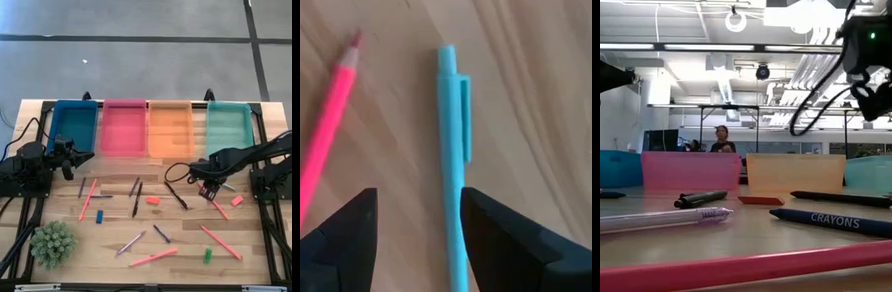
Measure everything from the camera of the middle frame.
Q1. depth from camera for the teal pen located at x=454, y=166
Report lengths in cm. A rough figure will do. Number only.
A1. 14

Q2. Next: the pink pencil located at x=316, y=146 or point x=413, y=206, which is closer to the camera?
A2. pink pencil located at x=316, y=146

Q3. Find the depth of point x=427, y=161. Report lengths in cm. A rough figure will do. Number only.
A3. 14

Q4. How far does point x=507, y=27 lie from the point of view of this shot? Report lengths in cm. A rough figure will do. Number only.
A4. 13

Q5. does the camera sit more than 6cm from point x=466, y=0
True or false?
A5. true

